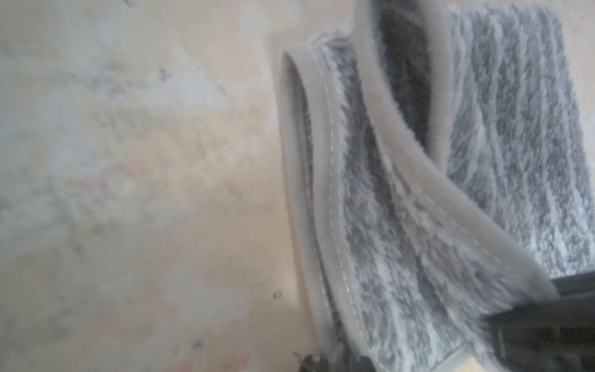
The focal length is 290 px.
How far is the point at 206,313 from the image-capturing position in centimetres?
8.2

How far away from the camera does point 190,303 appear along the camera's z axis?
8.1 centimetres

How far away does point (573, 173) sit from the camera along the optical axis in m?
0.118

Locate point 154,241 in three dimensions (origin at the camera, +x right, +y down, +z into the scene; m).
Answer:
(-0.037, 0.014, 0.079)

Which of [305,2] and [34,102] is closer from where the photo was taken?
[34,102]

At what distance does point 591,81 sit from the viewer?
0.532 feet

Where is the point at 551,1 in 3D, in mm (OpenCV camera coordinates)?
(142, -97, 150)

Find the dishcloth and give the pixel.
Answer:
(396,203)

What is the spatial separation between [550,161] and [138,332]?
15.8 cm

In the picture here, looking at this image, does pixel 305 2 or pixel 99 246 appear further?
pixel 305 2

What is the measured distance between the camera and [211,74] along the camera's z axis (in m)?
0.086

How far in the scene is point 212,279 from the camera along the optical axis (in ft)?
0.272

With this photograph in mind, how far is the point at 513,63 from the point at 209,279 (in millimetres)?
129

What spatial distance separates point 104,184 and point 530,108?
0.484ft

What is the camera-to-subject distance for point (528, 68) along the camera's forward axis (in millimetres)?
108

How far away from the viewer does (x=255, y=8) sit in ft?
0.299
